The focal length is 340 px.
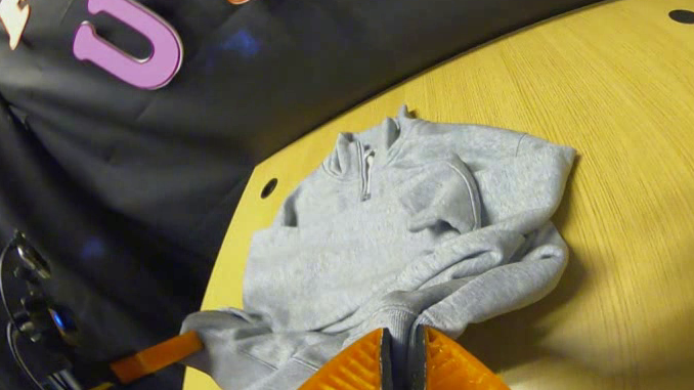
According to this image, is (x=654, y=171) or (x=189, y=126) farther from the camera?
(x=189, y=126)

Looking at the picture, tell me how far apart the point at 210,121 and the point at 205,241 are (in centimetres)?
43.2

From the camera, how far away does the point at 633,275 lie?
6.80 inches

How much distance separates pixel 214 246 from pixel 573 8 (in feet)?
3.543

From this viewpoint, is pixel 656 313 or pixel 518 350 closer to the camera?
pixel 656 313

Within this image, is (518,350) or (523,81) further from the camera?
(523,81)

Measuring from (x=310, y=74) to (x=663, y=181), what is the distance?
54.0cm

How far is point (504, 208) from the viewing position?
26.9 cm

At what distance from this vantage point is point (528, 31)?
0.433m

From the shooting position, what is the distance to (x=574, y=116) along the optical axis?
0.294 metres

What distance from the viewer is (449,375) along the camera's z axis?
97mm

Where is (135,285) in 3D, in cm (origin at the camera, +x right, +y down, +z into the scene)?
(-73.0, 33.0, 89.8)

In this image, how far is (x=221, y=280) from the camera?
2.040 feet

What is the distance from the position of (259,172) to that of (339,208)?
0.404 m

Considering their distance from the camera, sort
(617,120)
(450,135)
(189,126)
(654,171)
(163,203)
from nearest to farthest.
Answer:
1. (654,171)
2. (617,120)
3. (450,135)
4. (189,126)
5. (163,203)

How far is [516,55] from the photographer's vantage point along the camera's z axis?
0.423 m

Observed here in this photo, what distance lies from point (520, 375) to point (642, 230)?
0.169m

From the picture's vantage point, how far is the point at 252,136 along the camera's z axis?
670 millimetres

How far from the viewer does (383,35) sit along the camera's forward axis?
1.509ft

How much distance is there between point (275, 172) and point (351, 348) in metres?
0.625

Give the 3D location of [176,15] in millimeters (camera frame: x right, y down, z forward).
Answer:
(-312, -342, 427)

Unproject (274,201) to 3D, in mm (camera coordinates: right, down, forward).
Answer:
(-146, 14, 646)

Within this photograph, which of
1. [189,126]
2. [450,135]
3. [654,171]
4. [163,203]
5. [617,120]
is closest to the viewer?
[654,171]
